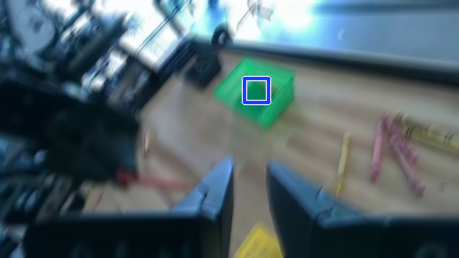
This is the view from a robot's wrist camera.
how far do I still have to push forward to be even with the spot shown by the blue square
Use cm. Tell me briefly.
42.6 centimetres from the fingertips.
